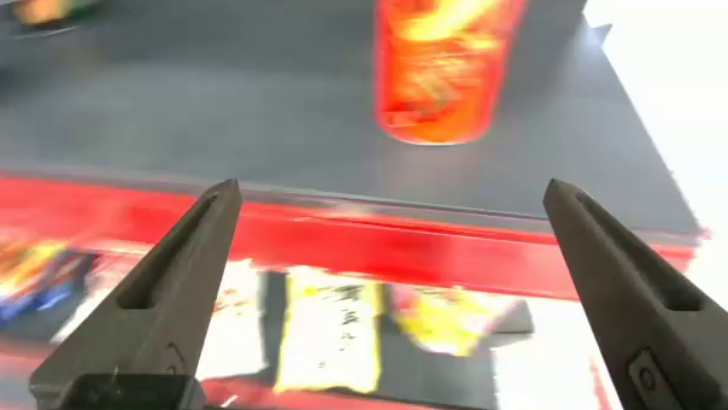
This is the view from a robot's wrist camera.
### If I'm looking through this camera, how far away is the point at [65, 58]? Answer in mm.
About 300 mm.

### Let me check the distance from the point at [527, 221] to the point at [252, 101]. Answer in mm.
Roughly 174 mm in a straight line.

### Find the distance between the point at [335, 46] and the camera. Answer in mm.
The camera is 293 mm from the point at [335, 46].

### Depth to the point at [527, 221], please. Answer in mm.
I'd estimate 185 mm.

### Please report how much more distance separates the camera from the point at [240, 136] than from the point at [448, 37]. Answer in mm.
My estimate is 47 mm.

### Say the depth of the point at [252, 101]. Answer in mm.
246 mm.

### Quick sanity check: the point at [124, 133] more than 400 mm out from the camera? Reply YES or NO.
NO.

